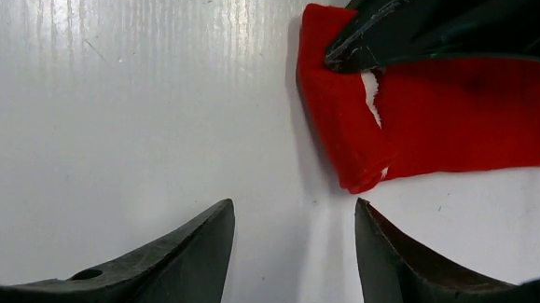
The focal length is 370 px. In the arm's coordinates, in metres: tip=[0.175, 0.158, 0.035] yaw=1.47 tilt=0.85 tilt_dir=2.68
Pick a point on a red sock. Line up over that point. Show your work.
Red sock: at (464, 115)
Going straight down, the gripper lands at: (273, 197)
Gap right in the picture ~ 0.107 m
Gap up in the picture ~ 0.040 m
Picture right, in the arm's axes = (cos(yaw), sin(yaw)) = (cos(1.47), sin(1.47)) = (0.101, 0.995)
Picture up, in the arm's axes = (-sin(yaw), cos(yaw)) = (-0.995, 0.101)
Move = gap right * picture right + gap up * picture up = 0.107 * (0.101, 0.995) + 0.040 * (-0.995, 0.101) = (-0.029, 0.111) m
Target = tip + move = (0.175, 0.158) + (-0.029, 0.111) = (0.146, 0.269) m
Length of the move = sqrt((-0.029)**2 + 0.111**2) = 0.115 m
Lined up before moving (within 0.02 m)? 0.115 >= 0.02, so no
